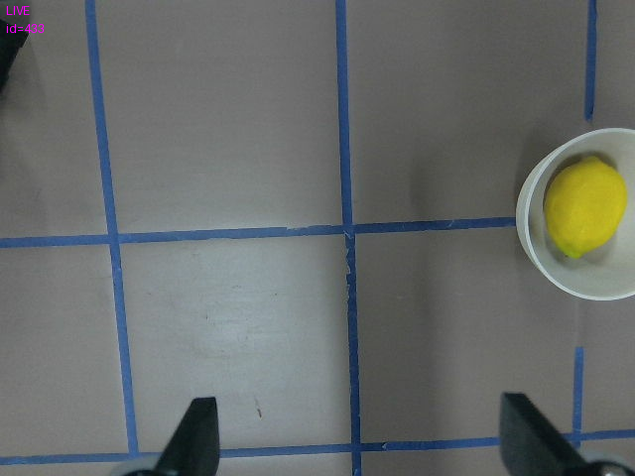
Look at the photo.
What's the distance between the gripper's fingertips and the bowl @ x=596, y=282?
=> Approximately 14.5 inches.
